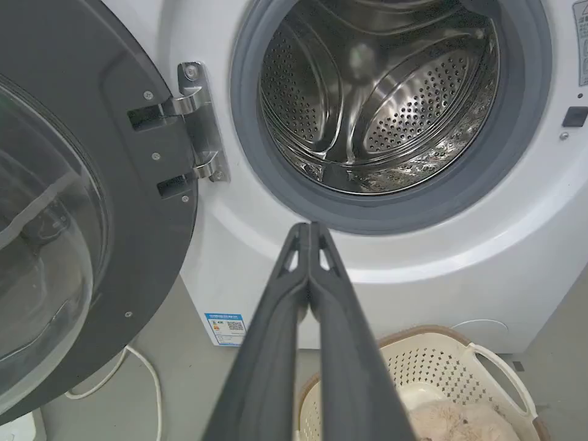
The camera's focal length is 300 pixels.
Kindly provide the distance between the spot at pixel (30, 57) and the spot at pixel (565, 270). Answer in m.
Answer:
About 0.637 meters
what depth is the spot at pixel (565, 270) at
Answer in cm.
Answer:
About 39.5 centimeters
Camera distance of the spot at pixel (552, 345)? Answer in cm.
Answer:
About 56.9 centimeters
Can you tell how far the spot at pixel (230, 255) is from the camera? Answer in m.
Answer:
About 0.457 meters
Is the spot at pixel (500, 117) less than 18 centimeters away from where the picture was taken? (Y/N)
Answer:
N
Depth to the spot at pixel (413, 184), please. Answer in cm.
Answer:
About 45.7 centimeters
